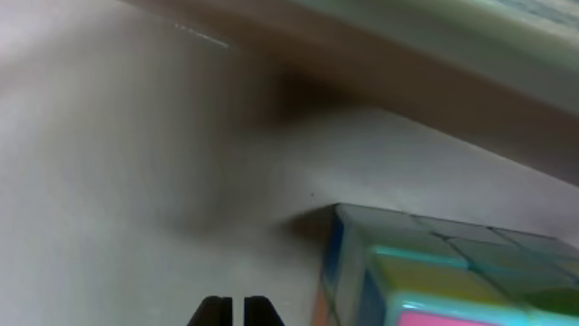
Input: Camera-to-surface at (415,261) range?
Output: approximately 0.088 m
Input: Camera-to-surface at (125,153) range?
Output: approximately 0.119 m
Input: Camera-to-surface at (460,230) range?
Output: approximately 0.118 m
